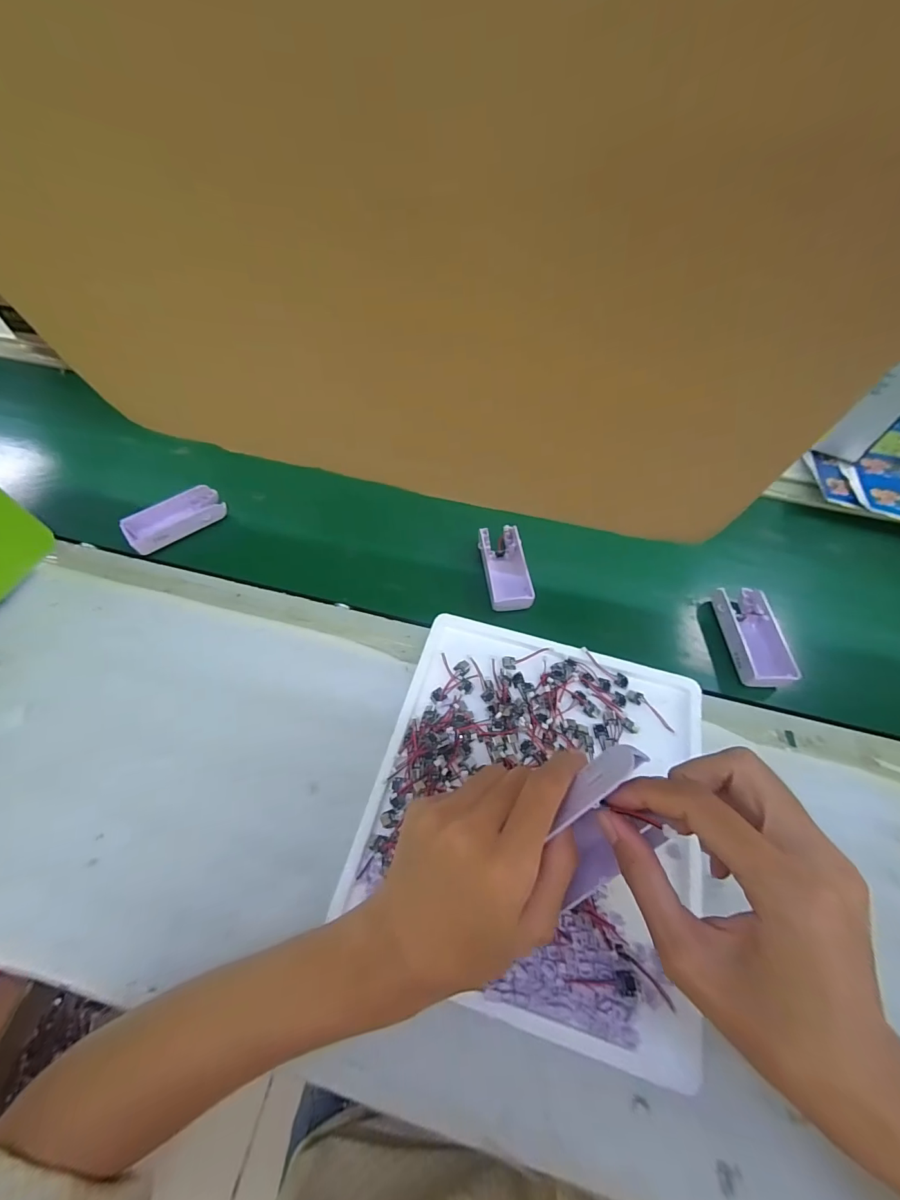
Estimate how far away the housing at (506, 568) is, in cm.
47.8
